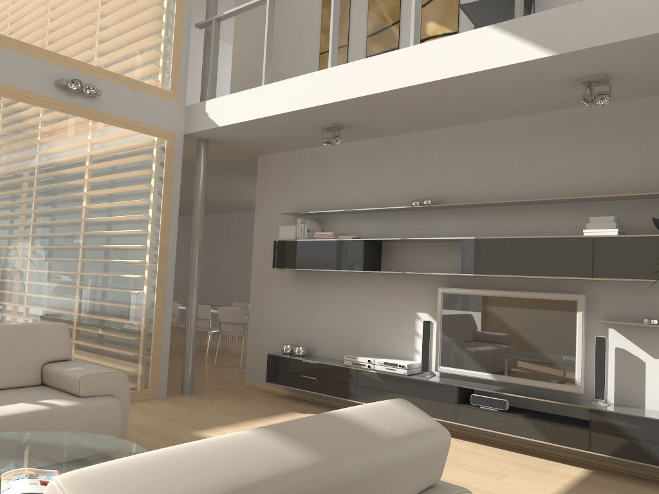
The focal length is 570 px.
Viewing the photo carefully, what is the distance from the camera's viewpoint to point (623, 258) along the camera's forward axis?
3902mm

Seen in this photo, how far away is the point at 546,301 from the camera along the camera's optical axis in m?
4.42

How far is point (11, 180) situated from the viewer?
4.65 m

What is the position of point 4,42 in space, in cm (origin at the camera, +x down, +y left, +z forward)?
(-165, 263, 461)

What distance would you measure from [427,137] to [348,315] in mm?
1911

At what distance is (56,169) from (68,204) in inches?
12.5

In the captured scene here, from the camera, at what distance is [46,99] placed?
16.0ft

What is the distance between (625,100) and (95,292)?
469 cm

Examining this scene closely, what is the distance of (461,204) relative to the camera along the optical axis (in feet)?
15.9

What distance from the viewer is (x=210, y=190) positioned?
9.74 m

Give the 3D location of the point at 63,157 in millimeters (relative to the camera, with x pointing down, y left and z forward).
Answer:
(-783, 2322, 4981)

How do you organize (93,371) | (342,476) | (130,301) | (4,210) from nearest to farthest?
1. (342,476)
2. (93,371)
3. (4,210)
4. (130,301)

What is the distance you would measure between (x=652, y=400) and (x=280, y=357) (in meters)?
3.36

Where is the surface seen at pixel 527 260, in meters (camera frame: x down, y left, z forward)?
(0.10, -1.50, 4.33)

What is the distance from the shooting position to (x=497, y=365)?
463 cm

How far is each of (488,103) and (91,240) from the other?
364 centimetres

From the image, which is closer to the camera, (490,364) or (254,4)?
(490,364)

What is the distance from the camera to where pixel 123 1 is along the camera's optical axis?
5.43 m

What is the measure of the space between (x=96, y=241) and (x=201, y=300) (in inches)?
325

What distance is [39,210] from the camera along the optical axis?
15.8 feet

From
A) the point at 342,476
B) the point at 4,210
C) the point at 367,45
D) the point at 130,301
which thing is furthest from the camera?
the point at 367,45

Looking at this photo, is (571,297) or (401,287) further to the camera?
(401,287)

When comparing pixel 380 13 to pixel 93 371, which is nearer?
pixel 93 371
